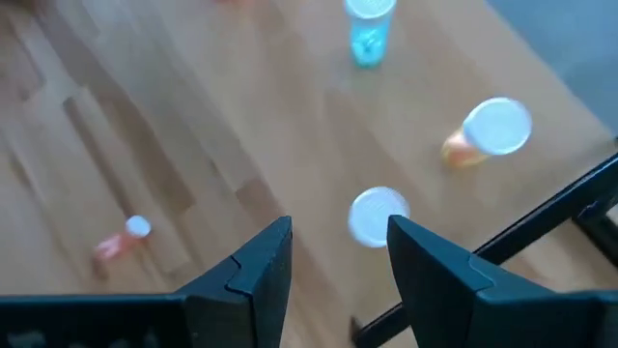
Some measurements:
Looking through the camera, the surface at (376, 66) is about 0.22 meters away.
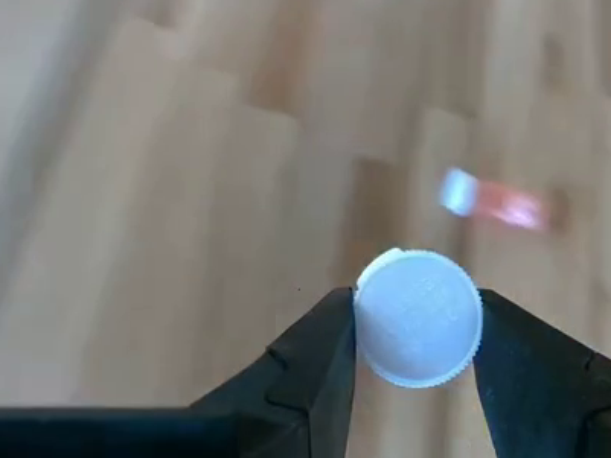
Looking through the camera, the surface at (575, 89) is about 0.35 meters away.
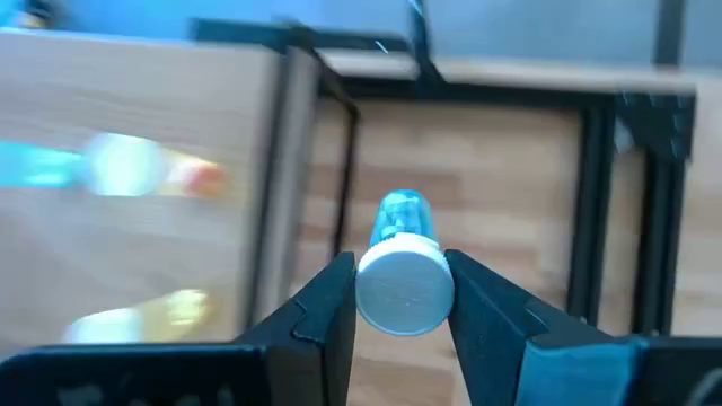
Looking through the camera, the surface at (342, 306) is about 0.07 meters away.
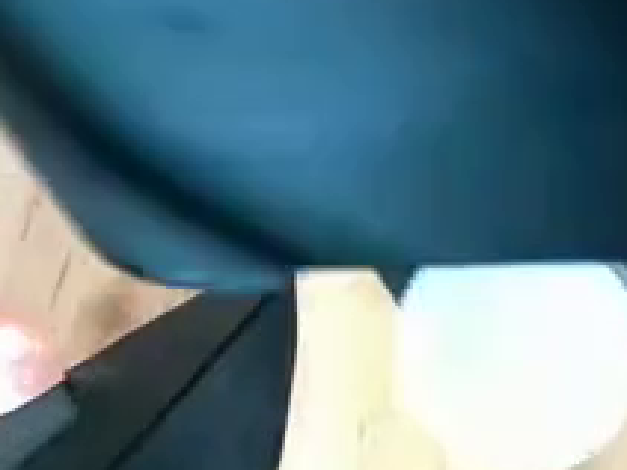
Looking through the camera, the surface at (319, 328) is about 0.32 meters away.
